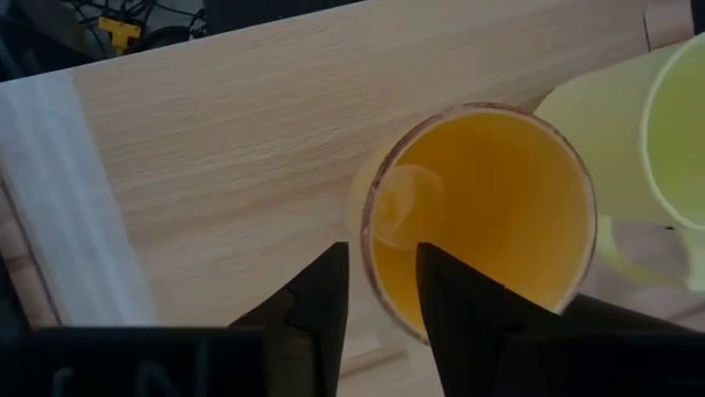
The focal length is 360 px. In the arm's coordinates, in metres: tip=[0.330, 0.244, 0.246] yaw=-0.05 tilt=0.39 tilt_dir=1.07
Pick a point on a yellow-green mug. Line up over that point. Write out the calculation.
Yellow-green mug: pixel (625, 111)
Where the gripper would land: (341, 234)
Gap right in the picture ≈ 0.110 m
Gap up in the picture ≈ 0.057 m
Picture right, in the arm's axes = (cos(yaw), sin(yaw)) = (cos(-0.05), sin(-0.05)) = (0.999, -0.050)
Picture up, in the arm's axes = (-sin(yaw), cos(yaw)) = (0.050, 0.999)
Move = gap right · picture right + gap up · picture up = 0.110 · (0.999, -0.050) + 0.057 · (0.050, 0.999) = (0.113, 0.051) m
Goal = tip + move = (0.330, 0.244) + (0.113, 0.051) = (0.443, 0.295) m
Distance to move = √(0.113² + 0.051²) = 0.124 m
Lined up to begin with (within 0.02 m)? 0.124 ≥ 0.02, so no
